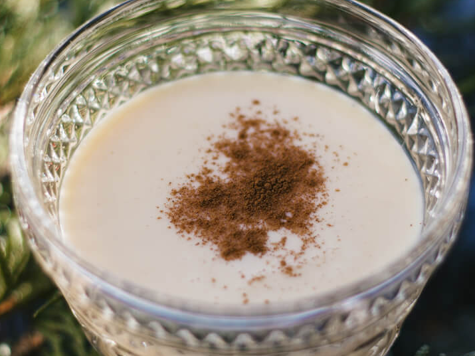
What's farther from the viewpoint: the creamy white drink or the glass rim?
The creamy white drink.
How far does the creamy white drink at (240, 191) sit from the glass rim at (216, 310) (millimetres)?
Around 64 mm.
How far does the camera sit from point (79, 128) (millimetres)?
Around 382 mm.
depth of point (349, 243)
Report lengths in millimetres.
Around 358 mm.
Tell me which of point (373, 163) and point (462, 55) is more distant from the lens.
Point (462, 55).
